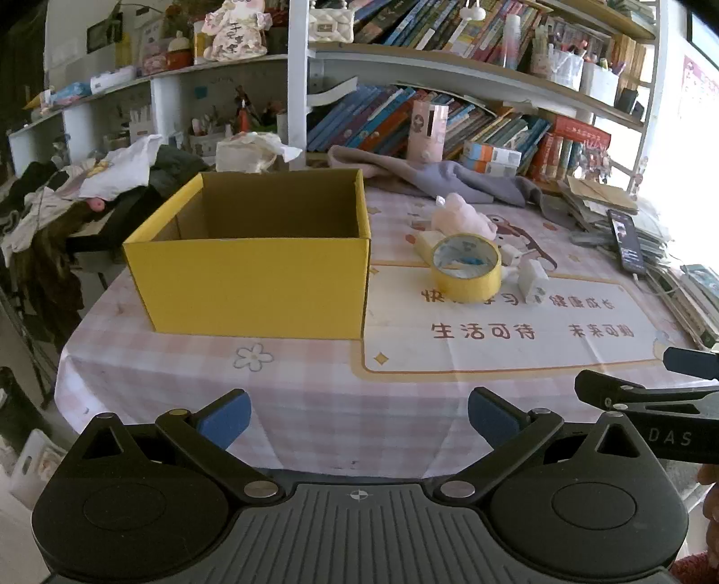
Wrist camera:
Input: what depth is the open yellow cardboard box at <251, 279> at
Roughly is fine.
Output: 0.29 metres
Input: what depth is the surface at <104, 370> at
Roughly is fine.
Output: 0.30 metres
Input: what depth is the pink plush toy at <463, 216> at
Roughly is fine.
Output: 0.48 metres
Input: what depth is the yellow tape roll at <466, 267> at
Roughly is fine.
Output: 0.42 metres
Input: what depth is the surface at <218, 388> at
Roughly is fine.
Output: 0.30 metres
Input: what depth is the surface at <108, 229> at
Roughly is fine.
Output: 0.52 metres
